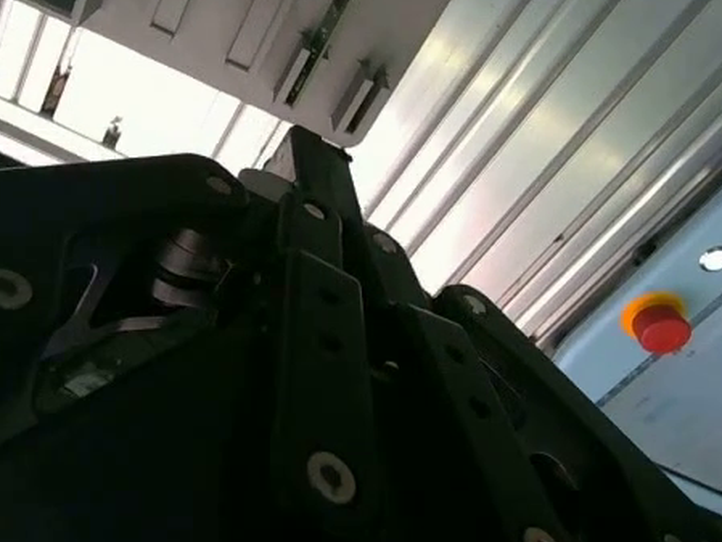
The breadth of the red button is about 31 mm.
From the viewpoint of this photo, the red button is 370 mm away.
